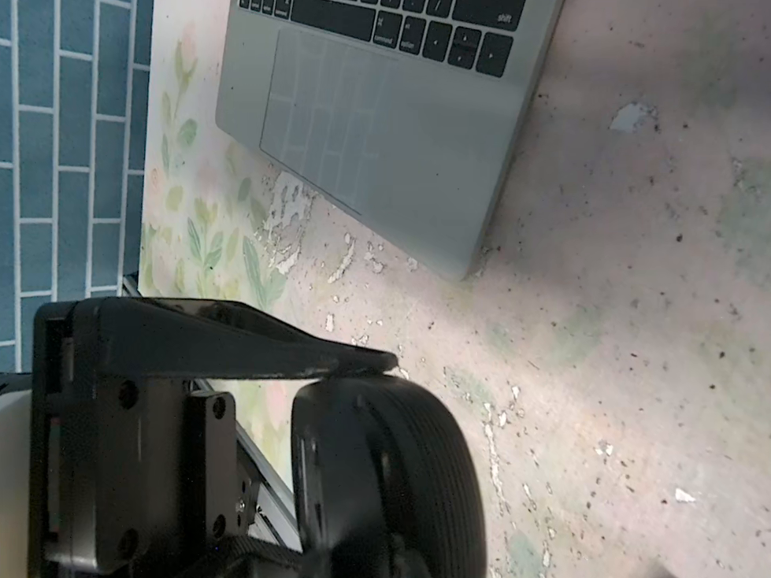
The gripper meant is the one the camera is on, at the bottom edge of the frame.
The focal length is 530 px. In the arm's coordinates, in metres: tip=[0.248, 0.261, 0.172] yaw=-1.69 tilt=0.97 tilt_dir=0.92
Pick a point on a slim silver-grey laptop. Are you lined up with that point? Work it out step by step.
Slim silver-grey laptop: pixel (405, 109)
Where the gripper would land if it went straight down: (358, 572)
Error right in the image ≈ -0.144 m (as if seen from straight overhead; perspective puts the point's pixel right of the landing spot)
Error up in the image ≈ 0.129 m
Image right, in the arm's axes = (cos(yaw), sin(yaw)) = (cos(-1.69), sin(-1.69)) = (-0.119, -0.993)
Image up, in the arm's axes = (-sin(yaw), cos(yaw)) = (0.993, -0.119)
Move = error right × image right + error up × image up = -0.144 × (-0.119, -0.993) + 0.129 × (0.993, -0.119) = (0.145, 0.128) m
Target = tip + move = (0.248, 0.261) + (0.145, 0.128) = (0.393, 0.389) m
Length of the move = √(0.145² + 0.128²) = 0.193 m
Lined up (within 0.02 m)? 0.193 ≥ 0.02, so no
